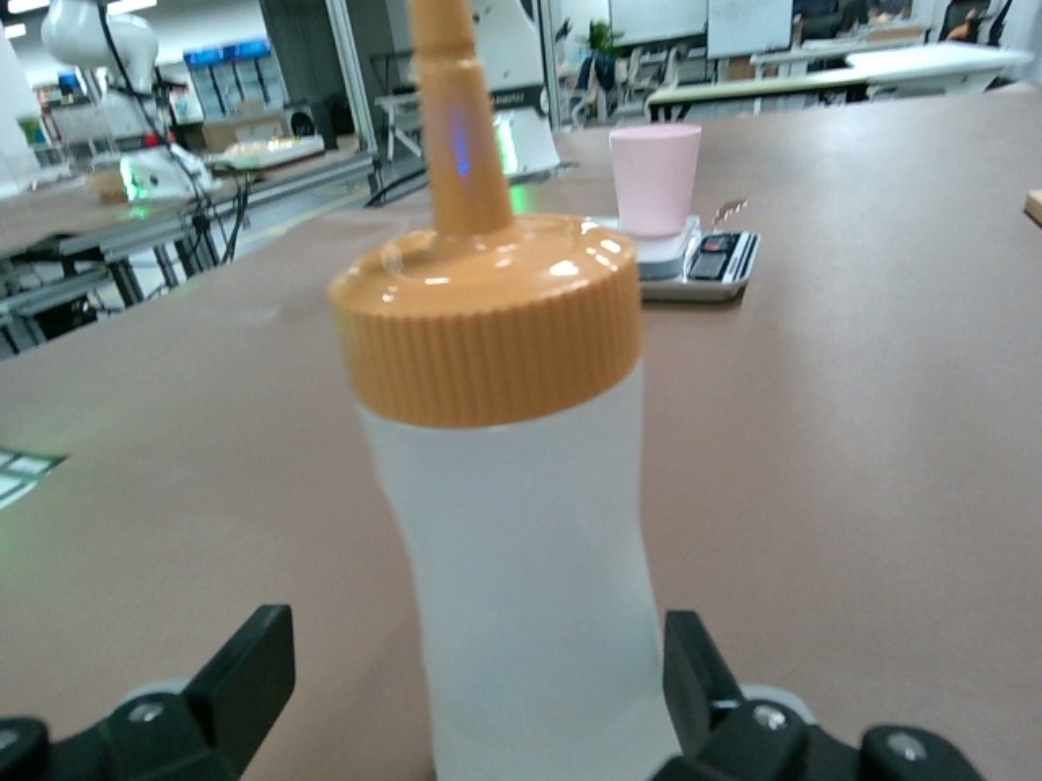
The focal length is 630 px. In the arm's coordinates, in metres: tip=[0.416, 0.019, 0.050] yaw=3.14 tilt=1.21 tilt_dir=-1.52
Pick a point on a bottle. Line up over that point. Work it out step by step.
Bottle: pixel (490, 326)
Spot straight below the gripper: (516, 756)
Error right in the image ≈ 0.019 m (measured in the arm's xy plane; from this camera angle, the point appears left of the landing spot)
Error up in the image ≈ -0.039 m (measured in the arm's xy plane; from this camera angle, the point appears above the landing spot)
Image right, in the arm's axes = (cos(yaw), sin(yaw)) = (cos(3.14), sin(3.14)) = (-1.000, 0.002)
Image up, in the arm's axes = (-sin(yaw), cos(yaw)) = (-0.002, -1.000)
Move = error right * image right + error up * image up = 0.019 * (-1.000, 0.002) + (-0.039) * (-0.002, -1.000) = (-0.019, 0.039) m
New position = tip + move = (0.416, 0.019) + (-0.019, 0.039) = (0.397, 0.058) m
Length of the move = sqrt((-0.019)^2 + 0.039^2) = 0.043 m
Lined up before moving (within 0.02 m)? 0.043 >= 0.02, so no
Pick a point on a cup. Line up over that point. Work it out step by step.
Cup: pixel (653, 155)
Spot straight below the gripper: (516, 756)
Error right in the image ≈ 0.127 m
Error up in the image ≈ 0.413 m
Image right, in the arm's axes = (cos(yaw), sin(yaw)) = (cos(3.14), sin(3.14)) = (-1.000, 0.002)
Image up, in the arm's axes = (-sin(yaw), cos(yaw)) = (-0.002, -1.000)
Move = error right * image right + error up * image up = 0.127 * (-1.000, 0.002) + 0.413 * (-0.002, -1.000) = (-0.128, -0.413) m
New position = tip + move = (0.416, 0.019) + (-0.128, -0.413) = (0.288, -0.394) m
Length of the move = sqrt((-0.128)^2 + (-0.413)^2) = 0.432 m
Lined up before moving (within 0.02 m)? 0.432 >= 0.02, so no
